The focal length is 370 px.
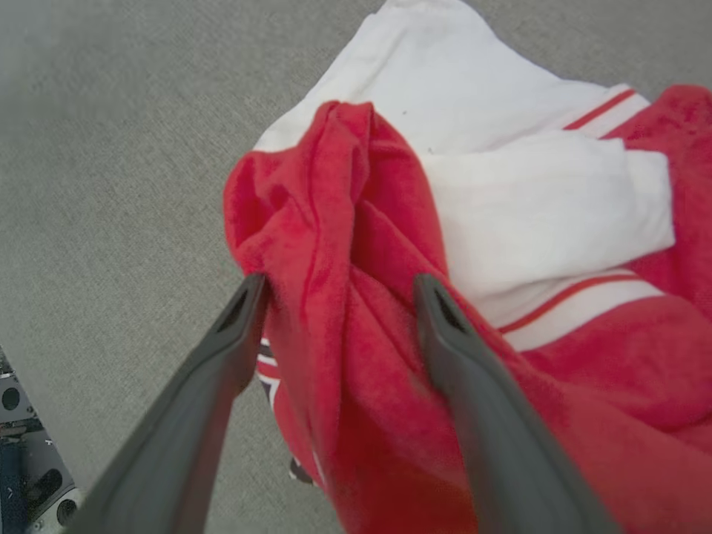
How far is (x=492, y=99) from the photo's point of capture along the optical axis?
0.579 ft

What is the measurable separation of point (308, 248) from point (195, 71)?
167mm

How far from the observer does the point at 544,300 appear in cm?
13.0

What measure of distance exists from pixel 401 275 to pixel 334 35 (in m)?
0.16

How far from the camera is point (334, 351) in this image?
87 mm

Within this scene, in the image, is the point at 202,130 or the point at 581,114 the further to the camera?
the point at 202,130

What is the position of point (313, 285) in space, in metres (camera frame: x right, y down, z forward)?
(-0.011, 0.005, 0.089)

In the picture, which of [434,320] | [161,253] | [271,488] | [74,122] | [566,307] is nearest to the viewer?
[434,320]

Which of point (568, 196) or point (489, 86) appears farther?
point (489, 86)

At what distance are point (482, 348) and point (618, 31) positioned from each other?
0.702 feet

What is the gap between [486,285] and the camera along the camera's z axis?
0.13 meters

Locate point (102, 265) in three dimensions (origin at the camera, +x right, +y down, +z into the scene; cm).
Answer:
(-13.6, -0.1, 18.5)

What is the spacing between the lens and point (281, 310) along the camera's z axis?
0.10 meters

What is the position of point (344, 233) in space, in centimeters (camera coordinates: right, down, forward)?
(-0.3, -0.9, 9.3)

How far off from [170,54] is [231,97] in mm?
53

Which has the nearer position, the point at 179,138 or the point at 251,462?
the point at 251,462

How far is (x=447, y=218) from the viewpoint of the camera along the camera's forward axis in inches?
5.35

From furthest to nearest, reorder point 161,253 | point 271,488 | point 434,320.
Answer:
point 161,253
point 271,488
point 434,320

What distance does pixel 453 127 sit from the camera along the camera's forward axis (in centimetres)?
17.5

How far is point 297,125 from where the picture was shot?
0.17m

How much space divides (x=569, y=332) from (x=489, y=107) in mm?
112

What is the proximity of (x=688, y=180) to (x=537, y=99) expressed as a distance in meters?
0.07

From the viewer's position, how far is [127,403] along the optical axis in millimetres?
174
